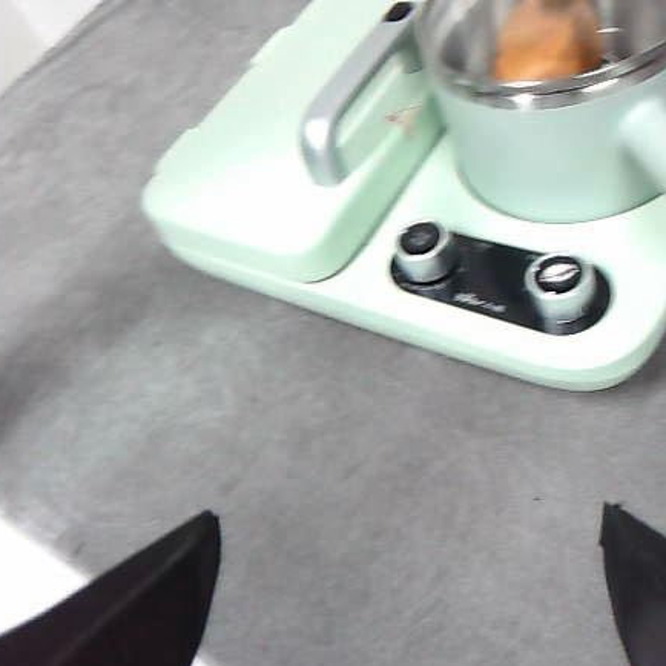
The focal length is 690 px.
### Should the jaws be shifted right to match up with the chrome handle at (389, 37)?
no

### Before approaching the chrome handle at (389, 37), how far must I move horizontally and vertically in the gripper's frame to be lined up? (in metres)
Go 0.013 metres to the left and 0.106 metres up.

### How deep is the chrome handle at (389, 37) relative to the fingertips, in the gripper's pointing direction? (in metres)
Looks like 0.361 metres.

